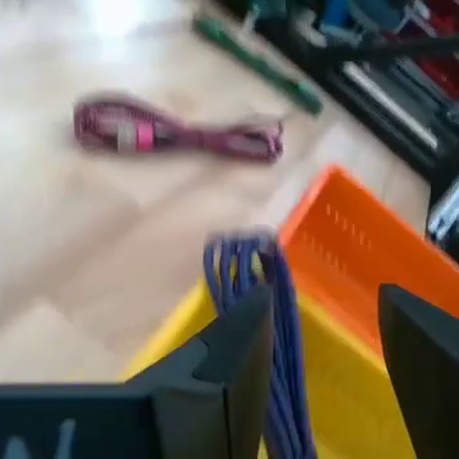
(1) If you had to point to where the yellow bin at (x=357, y=422) is, would you point right or left of centre?
Solution: right
(2) If the image were rotated a full 360 degrees, which side would the yellow bin at (x=357, y=422) be on, left or right?
Solution: right
